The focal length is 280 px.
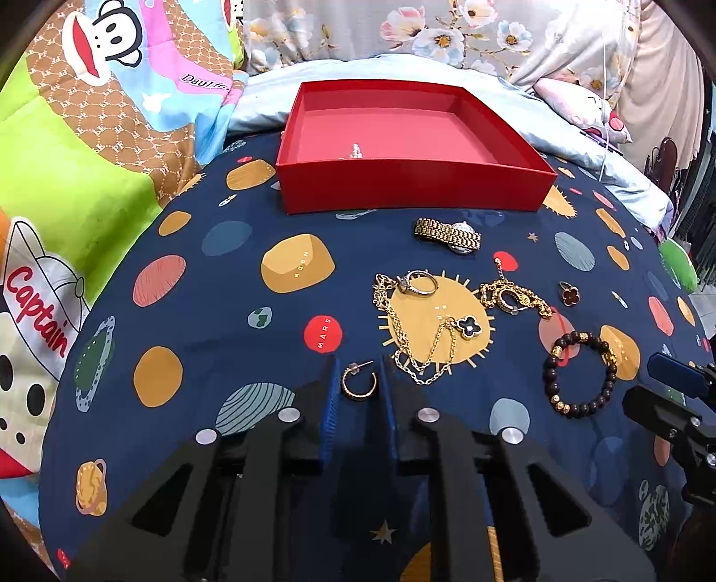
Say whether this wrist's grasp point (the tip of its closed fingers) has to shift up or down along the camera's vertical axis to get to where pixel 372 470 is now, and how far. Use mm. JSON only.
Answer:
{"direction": "down", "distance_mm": 40}

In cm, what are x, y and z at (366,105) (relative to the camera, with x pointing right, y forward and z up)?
(1.2, 33.6, 27.0)

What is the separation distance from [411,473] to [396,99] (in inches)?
16.77

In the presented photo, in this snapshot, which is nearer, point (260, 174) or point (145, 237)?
point (145, 237)

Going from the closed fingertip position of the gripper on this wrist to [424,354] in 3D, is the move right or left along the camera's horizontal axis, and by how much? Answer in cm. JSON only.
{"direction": "right", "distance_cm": 3.4}

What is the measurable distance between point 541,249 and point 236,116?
44.1 cm

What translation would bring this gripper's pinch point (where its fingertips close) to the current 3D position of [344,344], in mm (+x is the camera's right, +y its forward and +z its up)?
(-7, 6, 8)

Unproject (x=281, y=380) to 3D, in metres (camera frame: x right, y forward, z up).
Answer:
(-0.036, 0.122, -0.042)

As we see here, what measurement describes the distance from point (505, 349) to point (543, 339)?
0.031 m

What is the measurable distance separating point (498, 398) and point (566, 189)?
0.326 m

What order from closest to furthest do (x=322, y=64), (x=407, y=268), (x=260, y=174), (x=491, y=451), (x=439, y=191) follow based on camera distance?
(x=491, y=451) < (x=407, y=268) < (x=439, y=191) < (x=260, y=174) < (x=322, y=64)

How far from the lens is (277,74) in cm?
65.7

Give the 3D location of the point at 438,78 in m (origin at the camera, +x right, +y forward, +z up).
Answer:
(0.280, 0.719, 0.743)

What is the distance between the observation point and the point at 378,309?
15.1cm

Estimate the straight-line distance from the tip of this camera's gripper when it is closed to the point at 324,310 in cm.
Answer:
3.5

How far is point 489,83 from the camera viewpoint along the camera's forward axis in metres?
0.783

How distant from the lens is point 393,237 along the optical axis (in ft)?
0.620

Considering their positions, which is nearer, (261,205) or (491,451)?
(491,451)

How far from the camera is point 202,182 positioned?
263 millimetres

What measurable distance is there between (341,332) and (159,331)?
0.112m

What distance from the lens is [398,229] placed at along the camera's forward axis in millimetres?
194

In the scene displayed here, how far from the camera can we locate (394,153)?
26.5cm

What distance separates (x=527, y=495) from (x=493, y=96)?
0.970 m

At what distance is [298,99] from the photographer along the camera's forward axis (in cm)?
27.3

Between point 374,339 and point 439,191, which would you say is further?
point 439,191

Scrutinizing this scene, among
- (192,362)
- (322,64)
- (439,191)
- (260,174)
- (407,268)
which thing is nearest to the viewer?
(192,362)

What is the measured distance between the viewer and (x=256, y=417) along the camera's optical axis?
0.109 metres
